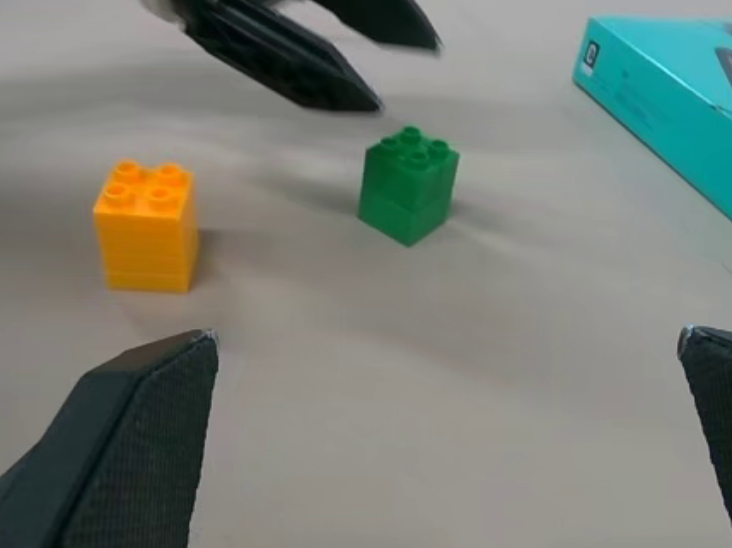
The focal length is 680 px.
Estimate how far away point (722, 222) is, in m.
0.371
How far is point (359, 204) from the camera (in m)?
0.324
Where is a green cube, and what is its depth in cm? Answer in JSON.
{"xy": [406, 192], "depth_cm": 29.2}
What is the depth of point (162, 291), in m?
0.260
